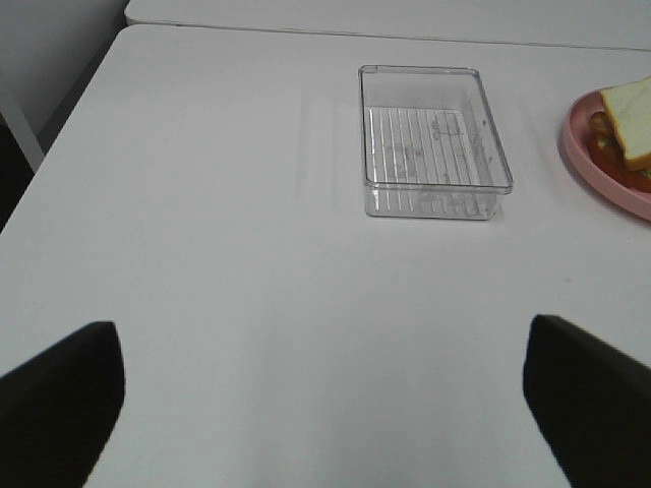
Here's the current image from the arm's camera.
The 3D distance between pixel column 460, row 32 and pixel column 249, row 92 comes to thirteen inches.
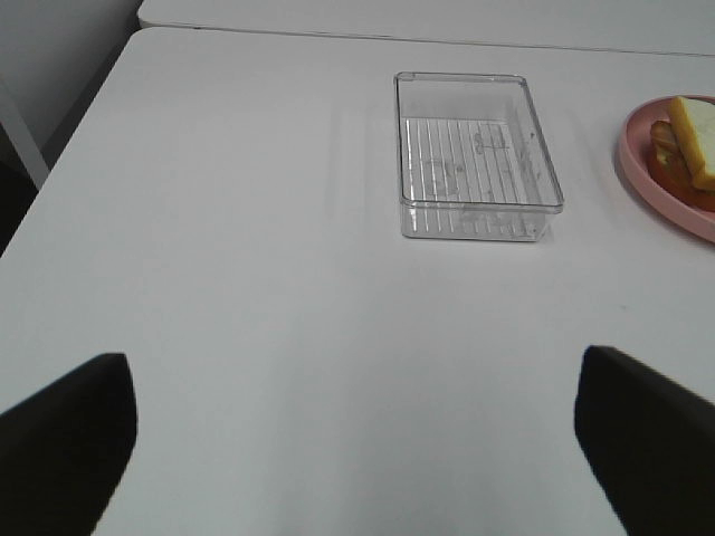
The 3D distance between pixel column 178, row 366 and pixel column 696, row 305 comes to sixteen inches.
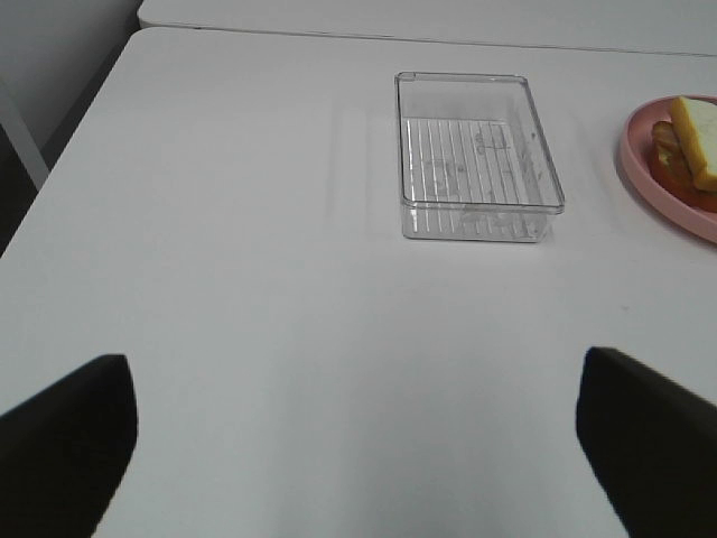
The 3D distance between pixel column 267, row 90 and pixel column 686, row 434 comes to twenty-three inches.
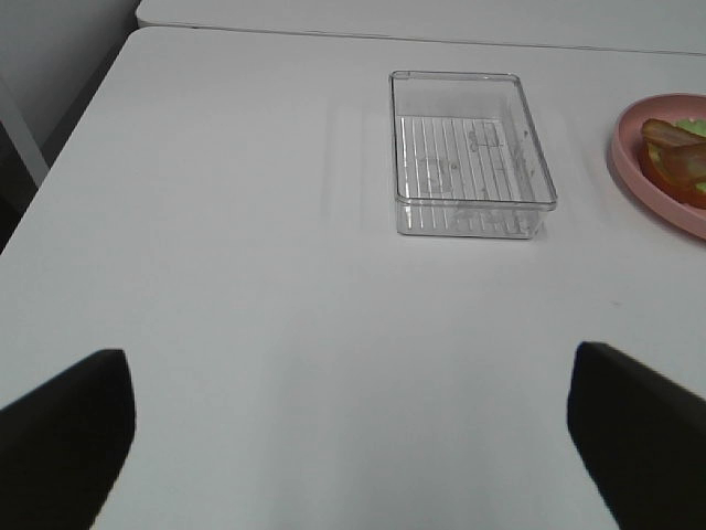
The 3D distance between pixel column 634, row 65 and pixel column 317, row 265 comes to nineteen inches.
